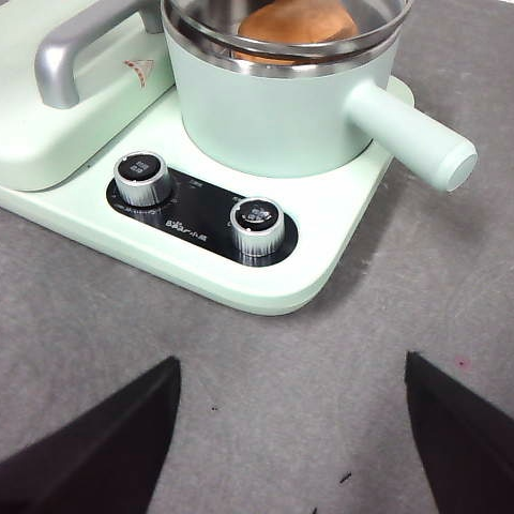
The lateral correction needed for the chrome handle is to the left.
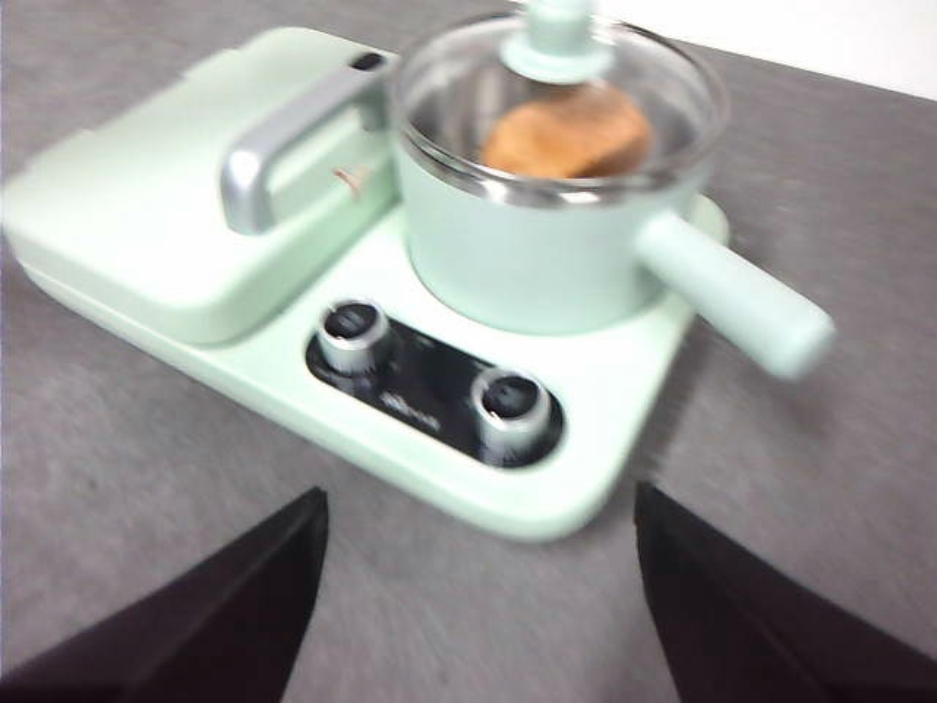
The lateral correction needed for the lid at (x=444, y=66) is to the left.
